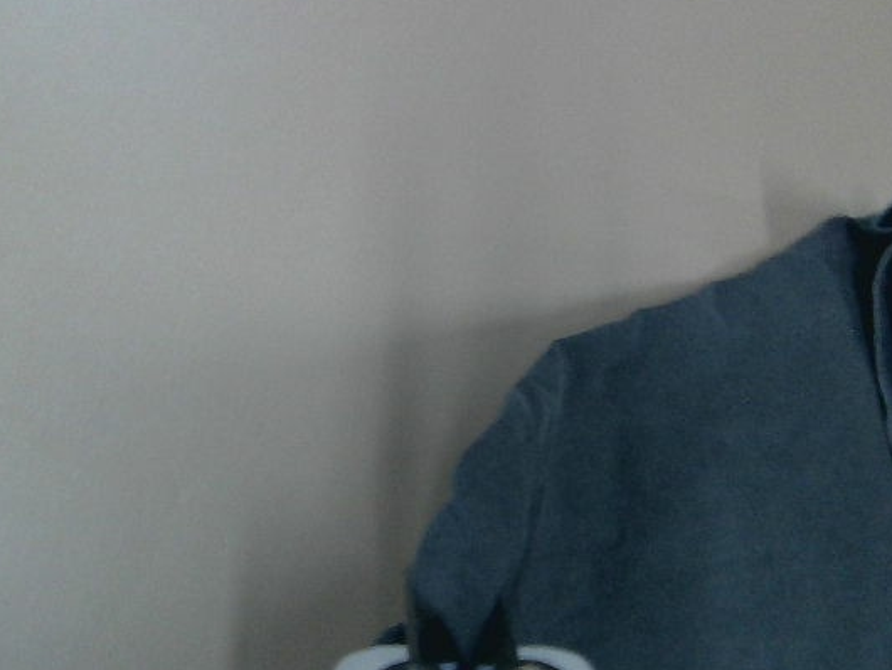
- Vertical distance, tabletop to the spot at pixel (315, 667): 0.0 centimetres
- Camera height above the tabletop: 19.5 centimetres
